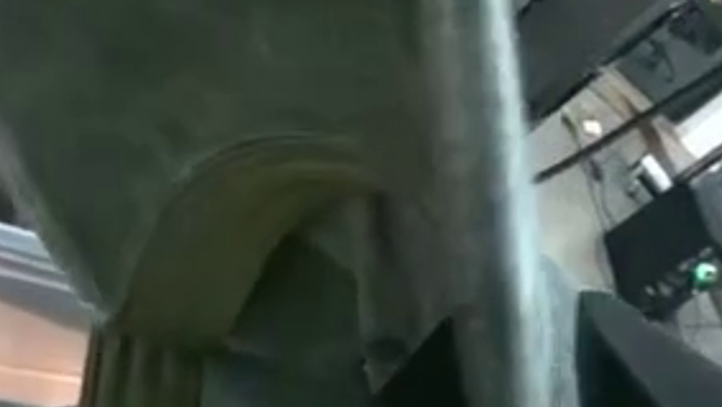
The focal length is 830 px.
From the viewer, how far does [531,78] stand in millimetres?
362

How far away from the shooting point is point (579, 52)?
35.2 cm

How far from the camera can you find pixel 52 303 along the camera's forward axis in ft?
0.80

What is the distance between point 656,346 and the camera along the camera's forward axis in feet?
0.27

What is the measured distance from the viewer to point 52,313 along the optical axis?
0.25 m

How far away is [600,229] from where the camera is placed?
383.6 cm

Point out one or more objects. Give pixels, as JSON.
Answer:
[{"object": "hat", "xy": [252, 21]}, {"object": "cloth", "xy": [474, 252]}]

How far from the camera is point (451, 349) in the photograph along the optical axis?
0.271 ft

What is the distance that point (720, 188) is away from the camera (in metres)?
3.67
